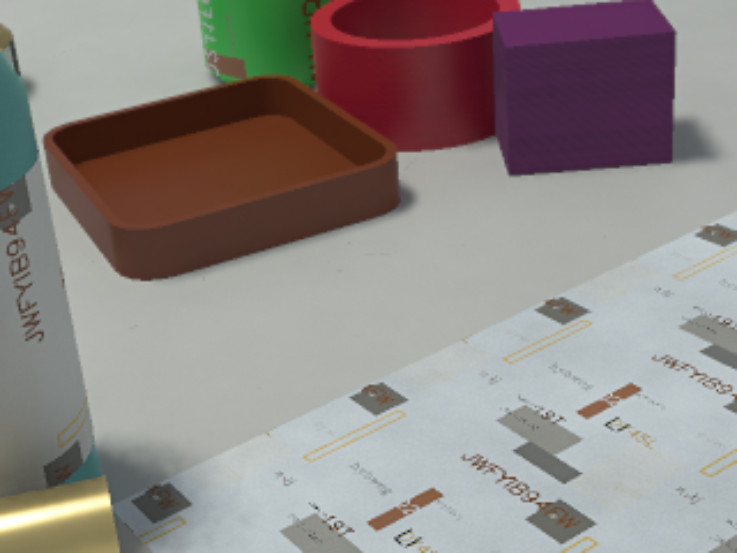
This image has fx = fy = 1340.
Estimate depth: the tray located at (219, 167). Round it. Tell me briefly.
58cm from the camera.
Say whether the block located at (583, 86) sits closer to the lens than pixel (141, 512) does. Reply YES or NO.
NO
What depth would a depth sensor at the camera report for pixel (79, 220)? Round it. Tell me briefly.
54cm.
